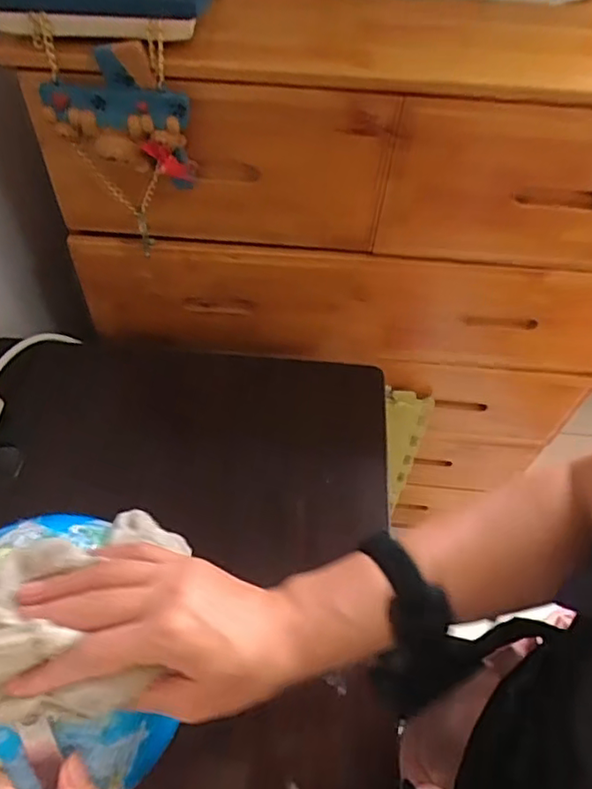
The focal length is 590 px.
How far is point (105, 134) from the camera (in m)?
0.592
